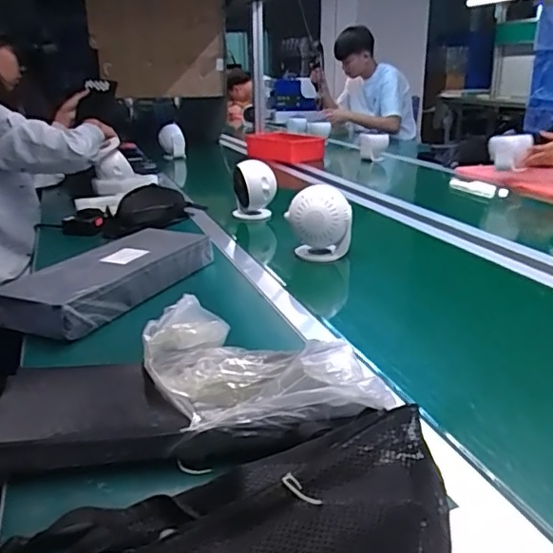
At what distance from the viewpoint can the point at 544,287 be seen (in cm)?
87.7

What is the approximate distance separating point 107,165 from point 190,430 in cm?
128.0

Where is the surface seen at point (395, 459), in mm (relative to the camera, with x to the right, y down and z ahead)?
(86, 131, 400)

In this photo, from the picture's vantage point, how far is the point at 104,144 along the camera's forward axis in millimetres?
1587

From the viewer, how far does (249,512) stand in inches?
14.34

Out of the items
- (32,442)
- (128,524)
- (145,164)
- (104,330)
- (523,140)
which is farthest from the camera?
(145,164)

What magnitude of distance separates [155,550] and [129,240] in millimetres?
684

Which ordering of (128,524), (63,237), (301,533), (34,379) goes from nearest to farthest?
(301,533) < (128,524) < (34,379) < (63,237)

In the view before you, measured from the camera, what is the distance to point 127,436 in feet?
1.589

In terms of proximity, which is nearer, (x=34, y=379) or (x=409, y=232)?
(x=34, y=379)

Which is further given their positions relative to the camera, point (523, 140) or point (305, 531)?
point (523, 140)

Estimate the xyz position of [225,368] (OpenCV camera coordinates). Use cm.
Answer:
(-5.4, 9.7, 58.8)

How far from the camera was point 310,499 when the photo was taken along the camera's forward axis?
1.231 feet

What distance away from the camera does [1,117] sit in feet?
4.502

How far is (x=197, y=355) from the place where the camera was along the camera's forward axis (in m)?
0.597

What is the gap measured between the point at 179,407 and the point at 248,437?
72 mm

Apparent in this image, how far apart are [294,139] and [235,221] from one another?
0.870 metres

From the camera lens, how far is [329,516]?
14.54 inches

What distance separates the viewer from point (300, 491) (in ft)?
1.237

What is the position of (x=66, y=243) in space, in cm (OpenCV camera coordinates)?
(-48.1, -7.5, 127.9)

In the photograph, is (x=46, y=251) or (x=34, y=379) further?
(x=46, y=251)

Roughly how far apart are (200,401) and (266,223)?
0.910 metres

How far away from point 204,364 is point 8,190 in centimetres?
117.4
